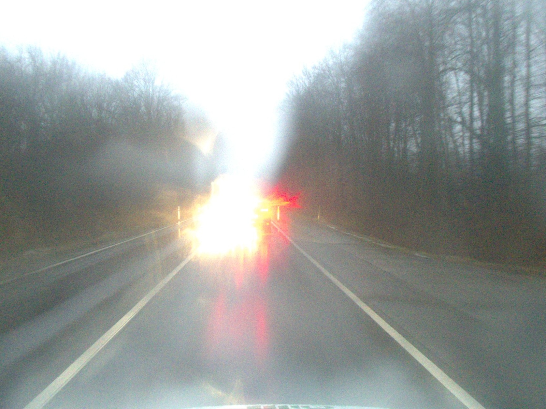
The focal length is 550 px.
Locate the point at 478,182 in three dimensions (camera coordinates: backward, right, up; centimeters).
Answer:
(-2176, 807, 82)

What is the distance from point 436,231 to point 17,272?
19.9 m

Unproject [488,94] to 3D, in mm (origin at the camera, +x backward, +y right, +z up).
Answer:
(-24180, 9384, 4556)

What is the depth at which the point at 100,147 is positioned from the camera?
43.8 meters

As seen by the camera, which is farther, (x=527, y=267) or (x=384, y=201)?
(x=384, y=201)

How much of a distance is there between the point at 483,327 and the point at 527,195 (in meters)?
10.9

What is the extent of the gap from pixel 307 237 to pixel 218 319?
55.8 feet

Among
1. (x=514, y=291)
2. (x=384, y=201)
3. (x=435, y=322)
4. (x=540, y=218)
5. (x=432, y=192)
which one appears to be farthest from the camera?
(x=384, y=201)

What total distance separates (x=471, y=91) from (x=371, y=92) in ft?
25.0

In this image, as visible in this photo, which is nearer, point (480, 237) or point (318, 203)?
point (480, 237)

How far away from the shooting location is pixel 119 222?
44.3 meters

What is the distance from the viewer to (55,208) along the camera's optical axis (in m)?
30.9

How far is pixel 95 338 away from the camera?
6219mm

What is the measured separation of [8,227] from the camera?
23704mm

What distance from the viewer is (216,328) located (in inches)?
264

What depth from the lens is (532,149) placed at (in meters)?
18.2

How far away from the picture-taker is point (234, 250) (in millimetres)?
23858

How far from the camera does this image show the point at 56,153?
101 ft

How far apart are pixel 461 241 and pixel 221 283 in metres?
14.9

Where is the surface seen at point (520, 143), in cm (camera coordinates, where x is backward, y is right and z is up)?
(-1767, 788, 186)

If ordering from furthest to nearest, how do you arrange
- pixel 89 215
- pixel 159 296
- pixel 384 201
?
1. pixel 384 201
2. pixel 89 215
3. pixel 159 296

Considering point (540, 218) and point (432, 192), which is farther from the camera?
point (432, 192)

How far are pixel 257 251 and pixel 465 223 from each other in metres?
8.80
